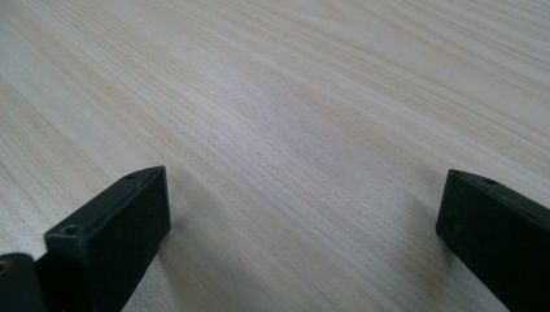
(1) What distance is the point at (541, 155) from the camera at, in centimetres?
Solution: 11cm.
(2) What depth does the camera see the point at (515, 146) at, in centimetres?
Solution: 11cm.
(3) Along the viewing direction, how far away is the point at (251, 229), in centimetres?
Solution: 10cm.
